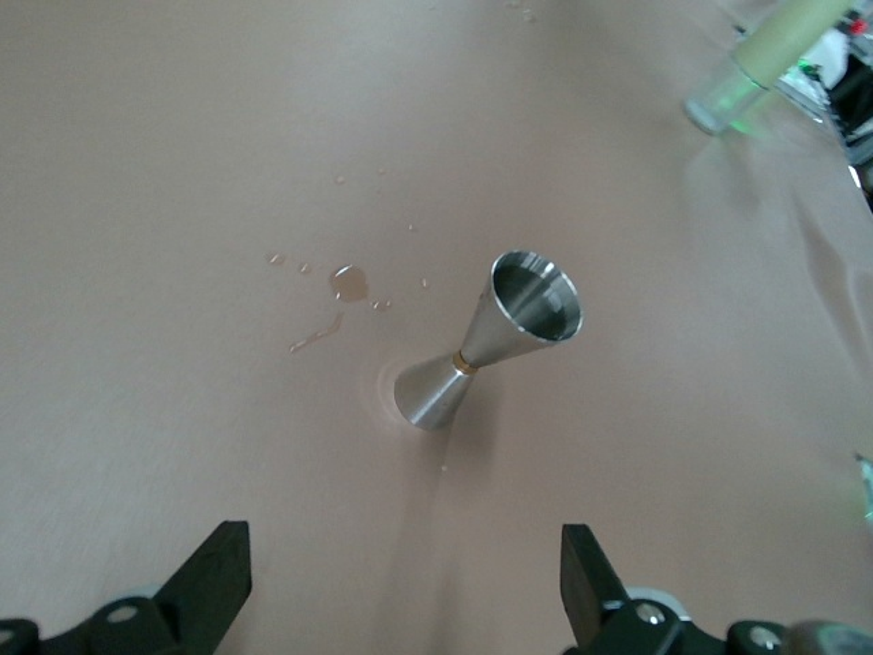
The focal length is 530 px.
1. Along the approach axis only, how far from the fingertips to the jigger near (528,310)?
9 cm
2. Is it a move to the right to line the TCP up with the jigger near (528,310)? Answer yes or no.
yes
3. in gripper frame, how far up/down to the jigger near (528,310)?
up 6 cm
